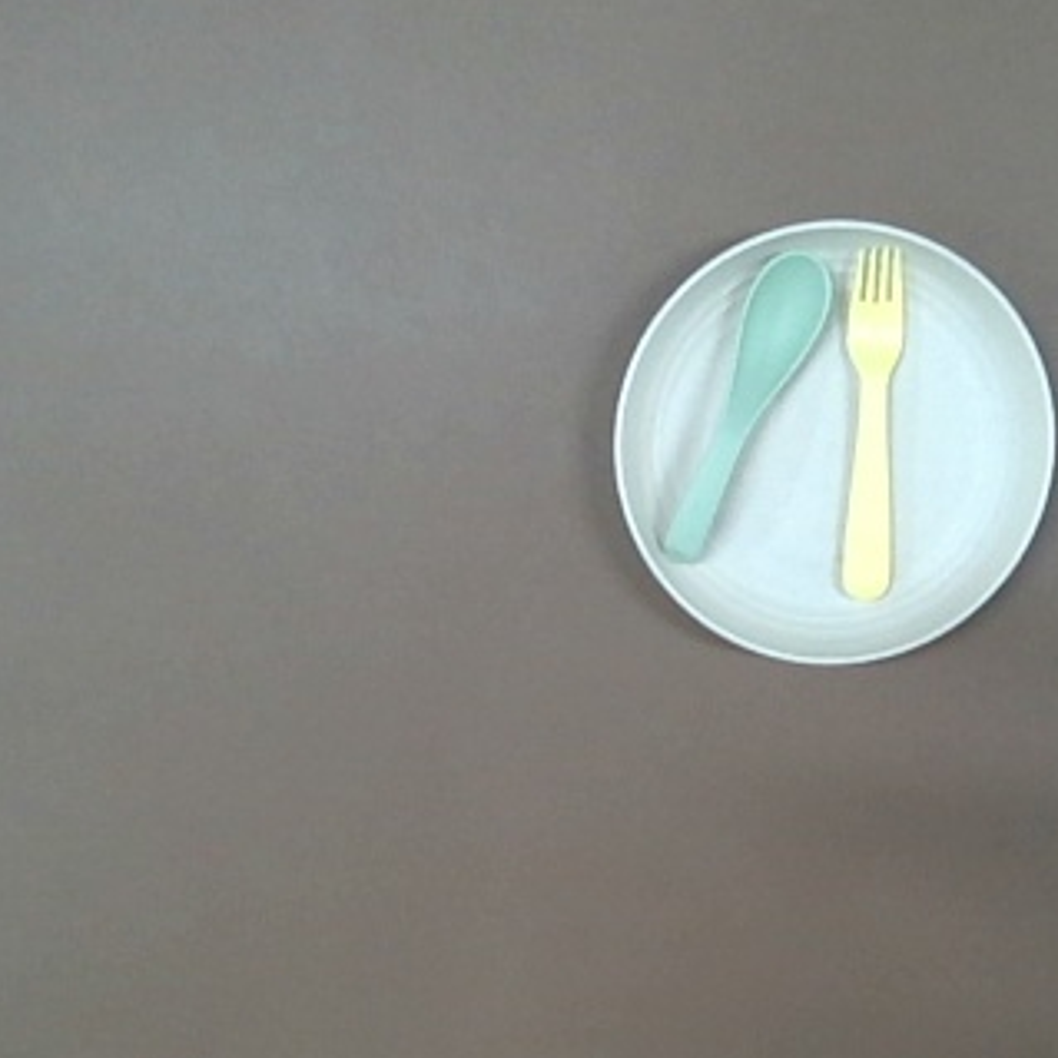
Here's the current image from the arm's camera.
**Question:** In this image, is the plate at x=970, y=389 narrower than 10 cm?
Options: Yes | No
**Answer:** No

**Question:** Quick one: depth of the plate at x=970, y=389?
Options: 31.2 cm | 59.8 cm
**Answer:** 59.8 cm

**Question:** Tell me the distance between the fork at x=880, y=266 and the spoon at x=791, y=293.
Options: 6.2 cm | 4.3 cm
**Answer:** 4.3 cm

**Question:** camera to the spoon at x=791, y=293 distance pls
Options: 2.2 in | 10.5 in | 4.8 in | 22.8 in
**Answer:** 22.8 in

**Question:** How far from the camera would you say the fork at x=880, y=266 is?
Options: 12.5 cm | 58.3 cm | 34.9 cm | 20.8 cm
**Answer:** 58.3 cm

